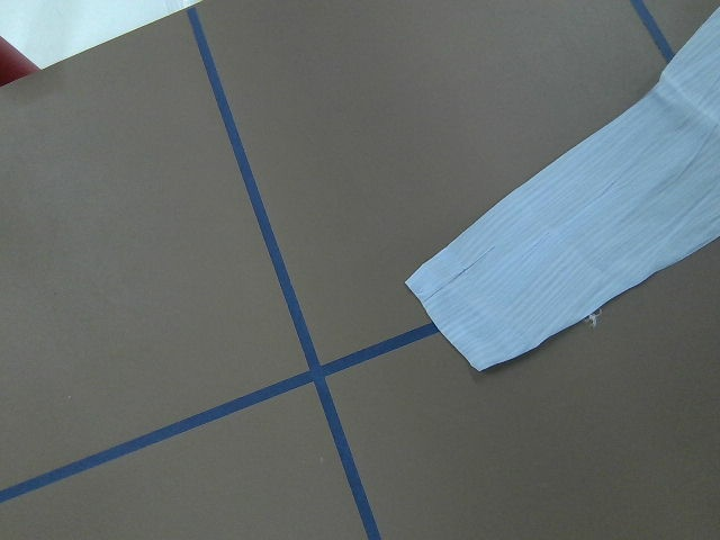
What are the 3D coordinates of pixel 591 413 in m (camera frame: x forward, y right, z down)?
(0.425, 0.187, 0.114)

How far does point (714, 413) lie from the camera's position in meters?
0.414

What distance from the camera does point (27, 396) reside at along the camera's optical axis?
1.575 ft

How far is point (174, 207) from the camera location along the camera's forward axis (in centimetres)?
50.2

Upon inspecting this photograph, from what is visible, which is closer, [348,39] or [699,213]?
[699,213]

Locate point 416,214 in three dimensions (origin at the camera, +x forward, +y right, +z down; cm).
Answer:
(47.4, 5.1, -5.3)

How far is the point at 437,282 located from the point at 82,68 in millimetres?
431

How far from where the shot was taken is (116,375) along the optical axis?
47.5 cm

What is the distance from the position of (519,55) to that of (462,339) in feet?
0.897

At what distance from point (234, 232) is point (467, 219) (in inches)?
8.46

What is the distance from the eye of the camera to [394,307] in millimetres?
460

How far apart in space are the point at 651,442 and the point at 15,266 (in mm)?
593

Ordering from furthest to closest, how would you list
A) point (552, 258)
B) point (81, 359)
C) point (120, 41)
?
point (120, 41) > point (81, 359) > point (552, 258)

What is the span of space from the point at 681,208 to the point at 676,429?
0.605ft

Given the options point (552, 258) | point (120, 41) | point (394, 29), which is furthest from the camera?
point (120, 41)

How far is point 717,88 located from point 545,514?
400 millimetres

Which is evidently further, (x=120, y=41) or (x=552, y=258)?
(x=120, y=41)

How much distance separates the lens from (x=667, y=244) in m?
0.444

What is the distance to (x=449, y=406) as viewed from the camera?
17.25 inches

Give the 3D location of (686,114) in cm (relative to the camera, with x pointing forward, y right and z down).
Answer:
(46.4, 29.0, -14.2)

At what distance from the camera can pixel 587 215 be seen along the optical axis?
45.6 centimetres

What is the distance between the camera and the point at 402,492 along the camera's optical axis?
0.429 m
